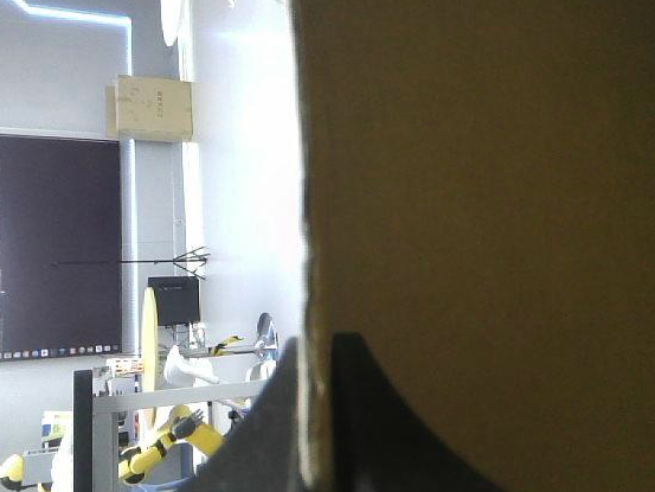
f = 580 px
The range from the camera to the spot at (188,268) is 405cm.
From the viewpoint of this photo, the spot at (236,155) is 336cm away.
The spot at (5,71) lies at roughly 378cm from the camera.
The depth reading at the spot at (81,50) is 396cm.
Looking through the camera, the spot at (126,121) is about 384cm away.
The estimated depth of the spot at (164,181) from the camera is 407cm.
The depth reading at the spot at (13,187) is 373cm.
